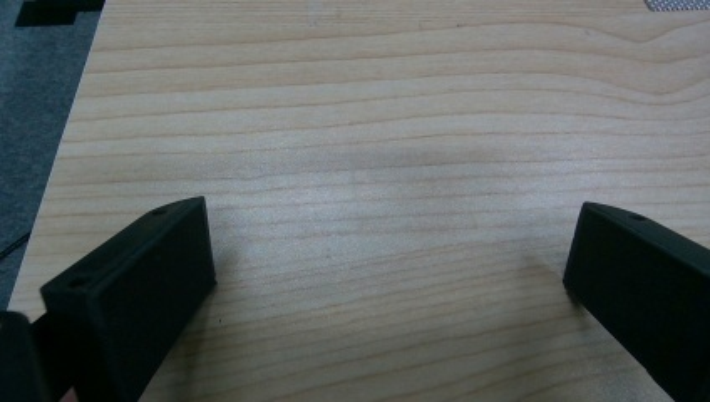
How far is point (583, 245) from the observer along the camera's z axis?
7.9 cm

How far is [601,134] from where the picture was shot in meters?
0.116

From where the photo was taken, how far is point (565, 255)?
0.100m

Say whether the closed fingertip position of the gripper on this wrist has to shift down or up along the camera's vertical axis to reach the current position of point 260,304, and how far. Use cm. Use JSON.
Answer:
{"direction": "down", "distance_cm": 1.9}

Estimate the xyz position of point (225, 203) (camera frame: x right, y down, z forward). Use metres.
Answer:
(-0.038, 0.001, 0.106)

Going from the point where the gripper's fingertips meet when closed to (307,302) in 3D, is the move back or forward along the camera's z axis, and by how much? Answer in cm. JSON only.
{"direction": "back", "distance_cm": 1.9}

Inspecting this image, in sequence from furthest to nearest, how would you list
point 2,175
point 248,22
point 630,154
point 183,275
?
point 2,175 > point 248,22 > point 630,154 > point 183,275

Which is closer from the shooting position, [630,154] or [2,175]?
[630,154]

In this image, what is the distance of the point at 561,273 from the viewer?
97 millimetres

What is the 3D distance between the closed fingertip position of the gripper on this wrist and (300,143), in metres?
0.037

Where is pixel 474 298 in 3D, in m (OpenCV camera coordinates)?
(0.031, 0.026, 0.095)

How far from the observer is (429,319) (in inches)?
3.65

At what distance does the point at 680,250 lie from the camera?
0.198ft

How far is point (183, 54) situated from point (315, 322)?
0.349ft

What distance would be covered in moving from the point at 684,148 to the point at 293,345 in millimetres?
133

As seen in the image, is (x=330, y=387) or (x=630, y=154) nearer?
(x=330, y=387)

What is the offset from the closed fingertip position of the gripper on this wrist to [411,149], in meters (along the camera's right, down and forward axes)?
(0.008, -0.024, 0.000)

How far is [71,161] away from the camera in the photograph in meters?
0.112

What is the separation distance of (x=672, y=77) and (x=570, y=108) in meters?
0.041

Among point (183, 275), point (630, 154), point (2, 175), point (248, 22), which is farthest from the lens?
point (2, 175)

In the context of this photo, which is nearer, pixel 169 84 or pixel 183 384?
pixel 183 384

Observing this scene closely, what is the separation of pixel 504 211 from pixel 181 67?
0.389 feet

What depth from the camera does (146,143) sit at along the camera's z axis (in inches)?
4.52

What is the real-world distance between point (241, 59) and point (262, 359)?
3.94 inches

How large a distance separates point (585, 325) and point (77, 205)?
0.472ft

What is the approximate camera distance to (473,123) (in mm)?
118

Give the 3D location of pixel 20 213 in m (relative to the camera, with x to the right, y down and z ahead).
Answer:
(-0.621, 0.023, 0.670)
